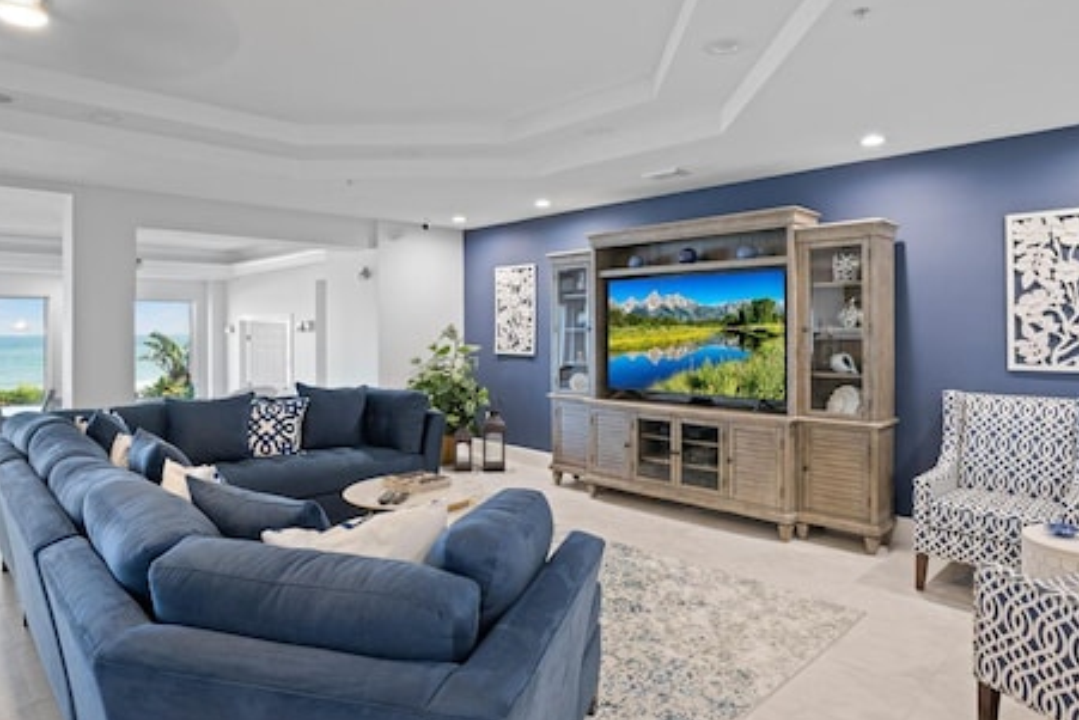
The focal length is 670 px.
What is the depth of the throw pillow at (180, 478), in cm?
232.4
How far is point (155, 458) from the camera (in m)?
2.652
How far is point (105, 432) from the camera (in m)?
3.599
